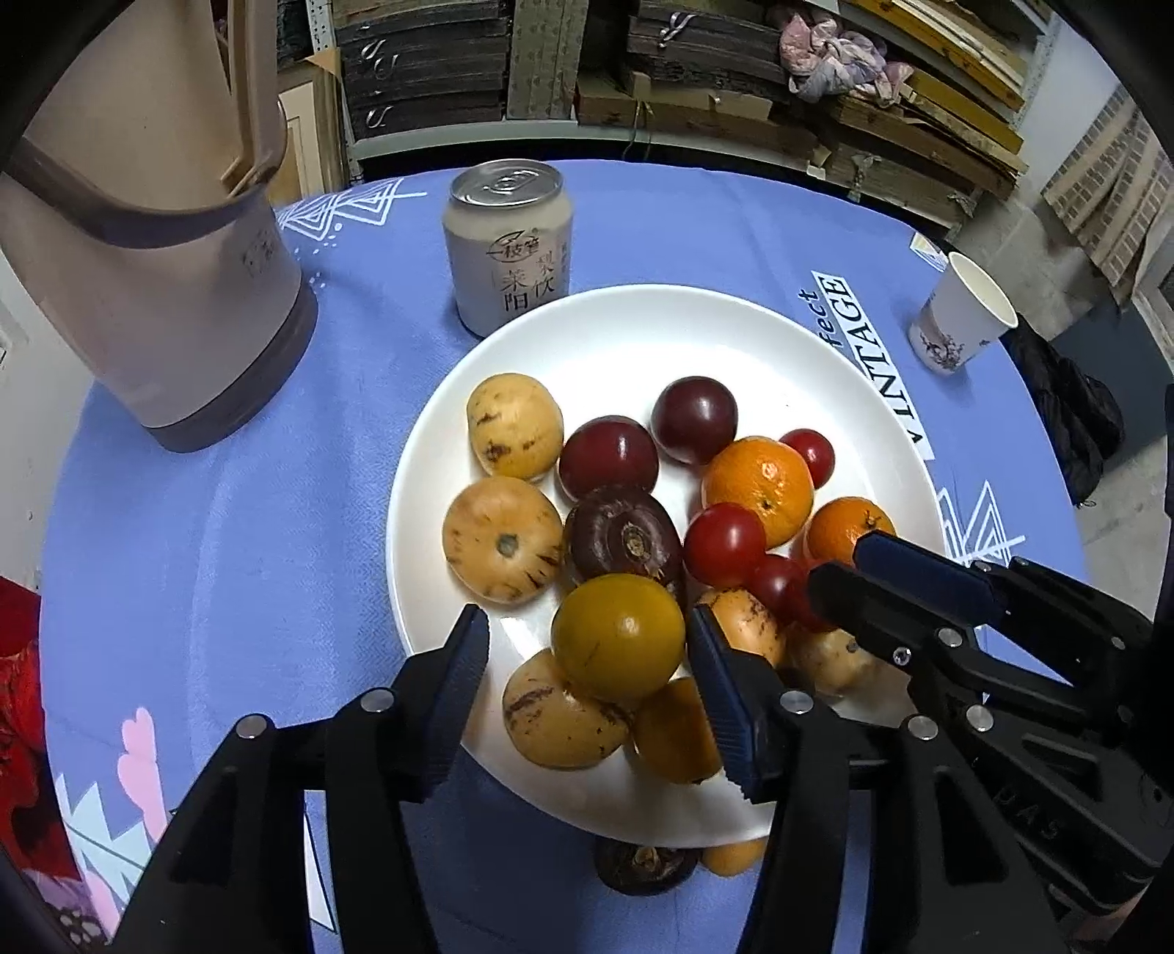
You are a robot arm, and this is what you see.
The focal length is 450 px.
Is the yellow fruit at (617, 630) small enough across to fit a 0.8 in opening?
No
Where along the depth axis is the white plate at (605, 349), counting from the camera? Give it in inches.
Approximately 8.7 in
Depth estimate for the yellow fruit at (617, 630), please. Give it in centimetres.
Approximately 10.9 cm
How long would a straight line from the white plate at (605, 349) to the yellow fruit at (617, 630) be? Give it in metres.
Approximately 0.156 m
